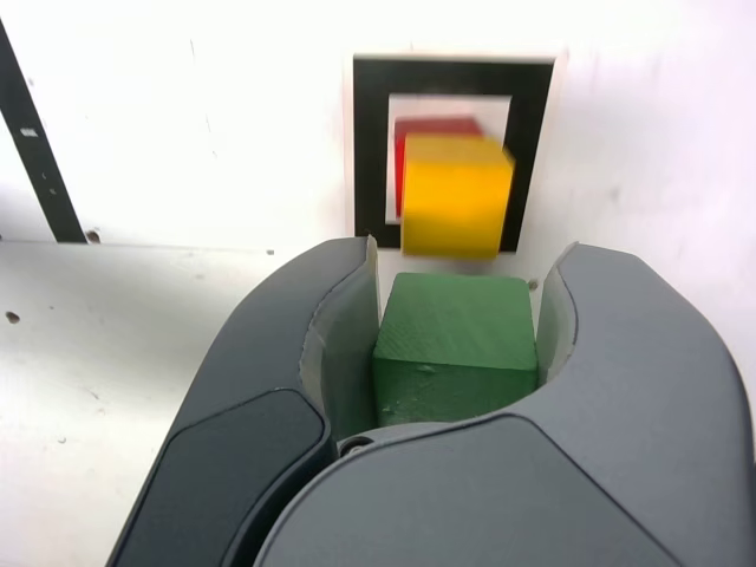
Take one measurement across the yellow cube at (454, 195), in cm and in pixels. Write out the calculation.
Physical span ≈ 4.0 cm
Endpoints: (404, 193), (508, 199)
Span in pixels = √((508 − 404)² + (199 − 193)²) = 104 px
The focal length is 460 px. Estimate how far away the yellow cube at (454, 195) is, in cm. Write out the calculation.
Depth = focal length × physical span ÷ span in pixels = 460 × 4.0 ÷ 104 = 17.7 cm
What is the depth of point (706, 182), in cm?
25.0
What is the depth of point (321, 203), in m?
0.267
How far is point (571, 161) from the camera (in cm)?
24.7
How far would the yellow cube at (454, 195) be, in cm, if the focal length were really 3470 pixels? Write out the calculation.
Depth = focal length × physical span ÷ span in pixels = 3470 × 4.0 ÷ 104 = 133.5 cm
